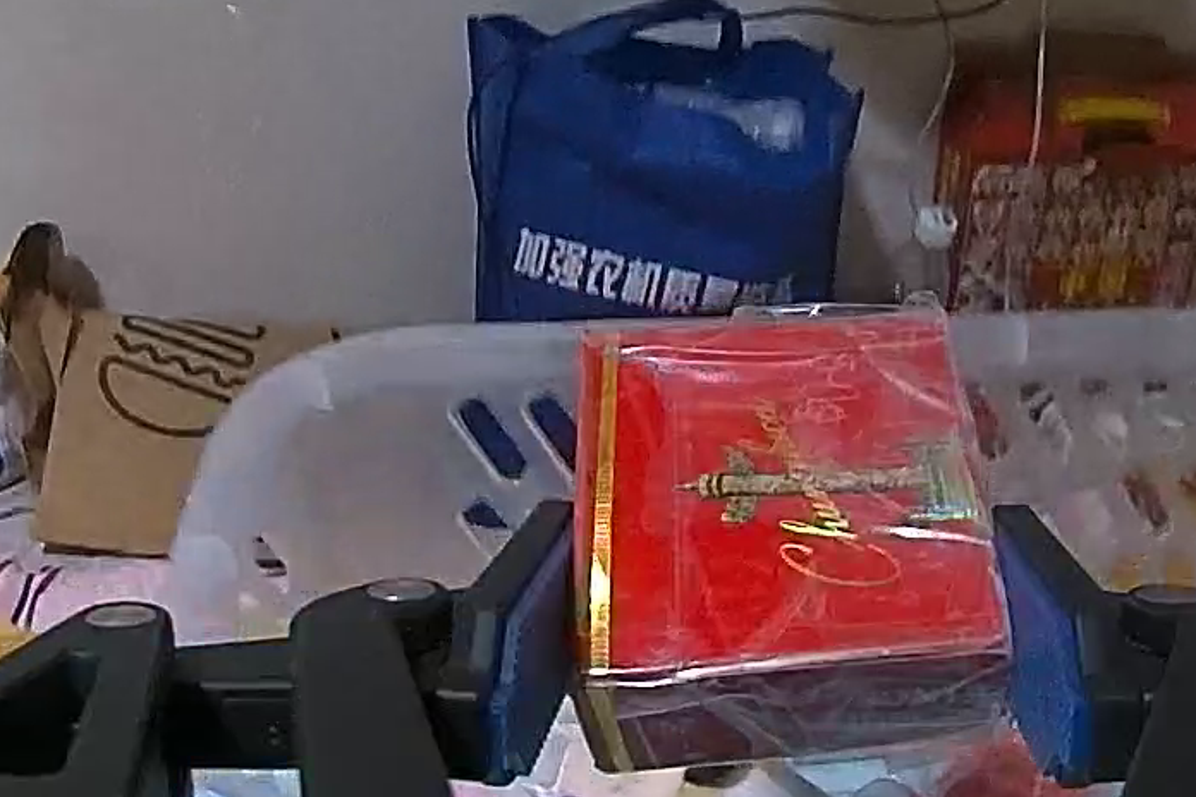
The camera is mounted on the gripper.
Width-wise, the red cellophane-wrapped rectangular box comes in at 4.6 cm.
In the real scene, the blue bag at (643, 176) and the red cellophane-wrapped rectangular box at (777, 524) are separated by 67.8 cm, point to point.
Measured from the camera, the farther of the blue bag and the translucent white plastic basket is the blue bag.
